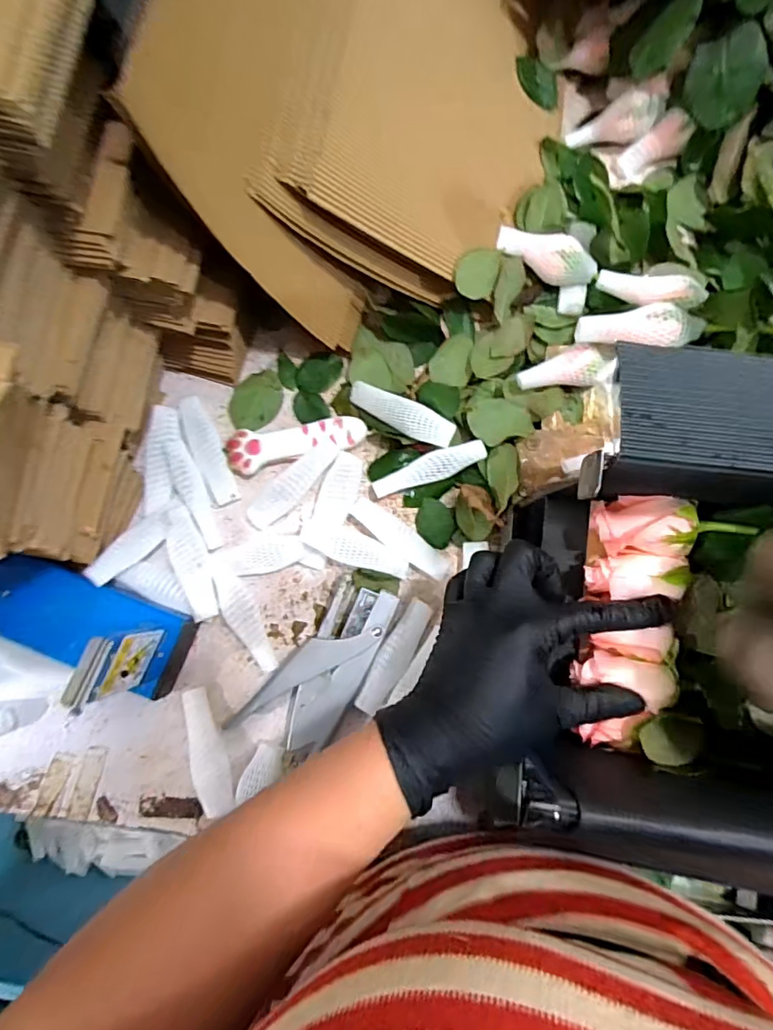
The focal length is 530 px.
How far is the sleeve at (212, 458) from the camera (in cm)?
42.2
